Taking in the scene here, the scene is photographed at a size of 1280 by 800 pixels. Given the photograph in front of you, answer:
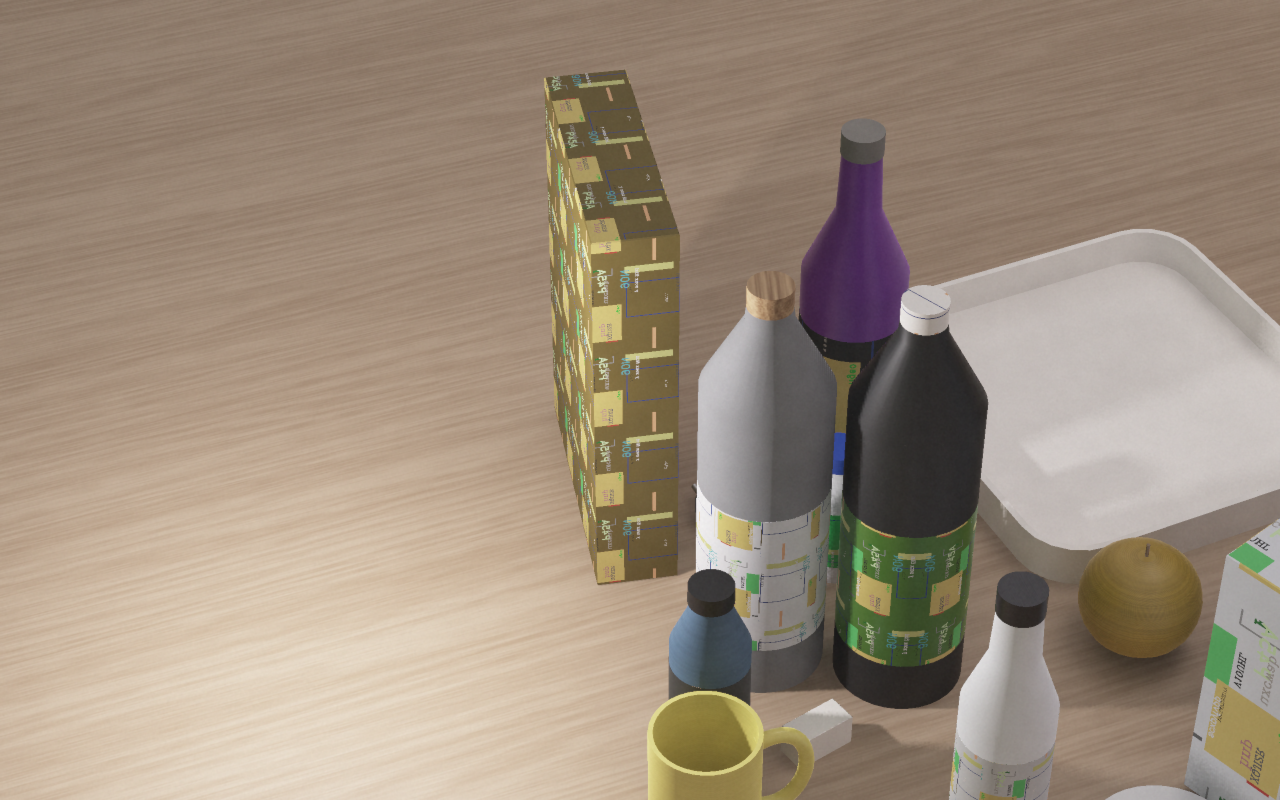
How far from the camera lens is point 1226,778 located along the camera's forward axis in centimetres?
167.8

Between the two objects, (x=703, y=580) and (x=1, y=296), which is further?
(x=1, y=296)

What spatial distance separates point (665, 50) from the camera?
7.926 ft

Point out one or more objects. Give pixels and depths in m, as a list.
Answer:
- mug (716, 745): 1.666 m
- box (614, 324): 1.719 m

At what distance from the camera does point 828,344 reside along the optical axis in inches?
72.52

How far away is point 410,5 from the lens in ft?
8.13

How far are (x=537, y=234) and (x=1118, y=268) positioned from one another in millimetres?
479

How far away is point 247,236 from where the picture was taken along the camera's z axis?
2.19m

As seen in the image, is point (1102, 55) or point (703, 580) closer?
point (703, 580)

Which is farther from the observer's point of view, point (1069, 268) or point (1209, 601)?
point (1069, 268)

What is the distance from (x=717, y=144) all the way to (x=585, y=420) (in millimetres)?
543

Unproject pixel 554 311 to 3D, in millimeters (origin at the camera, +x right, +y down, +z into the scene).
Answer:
(-63, -65, 1937)

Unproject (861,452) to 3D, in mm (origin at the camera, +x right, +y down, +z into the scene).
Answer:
(139, 33, 1651)

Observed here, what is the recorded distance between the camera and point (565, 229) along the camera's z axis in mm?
1805

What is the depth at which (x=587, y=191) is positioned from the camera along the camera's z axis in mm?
1720

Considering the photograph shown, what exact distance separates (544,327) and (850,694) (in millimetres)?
461

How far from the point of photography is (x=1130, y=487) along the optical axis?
76.30 inches

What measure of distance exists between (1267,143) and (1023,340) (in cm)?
37.3
